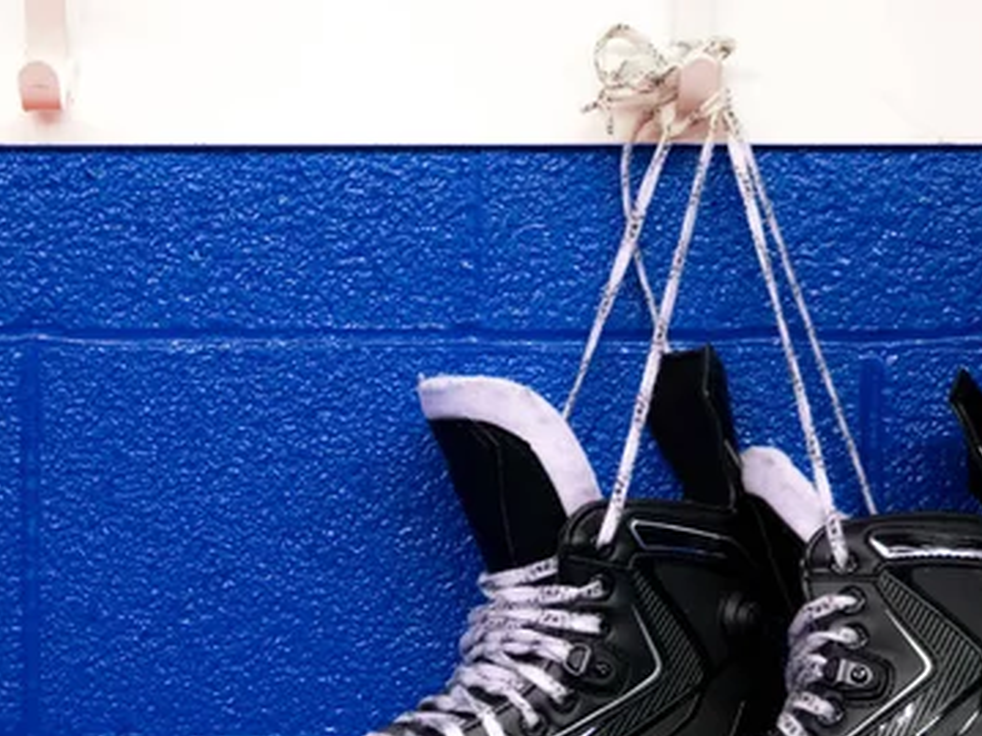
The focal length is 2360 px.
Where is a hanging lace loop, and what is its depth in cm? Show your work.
Pixel: (789, 346)
Opposite edges: (734, 116), (849, 564)
Apparent size = sqrt((849 - 734)^2 + (564 - 116)^2) = 463 px
Real size: about 23.0 cm
Distance = focal length * real size / apparent size = 2360 * 23.0 / 463 = 117.2 cm
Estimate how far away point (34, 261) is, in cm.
120.7
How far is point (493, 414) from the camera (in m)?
1.12
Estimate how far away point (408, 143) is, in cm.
119.1
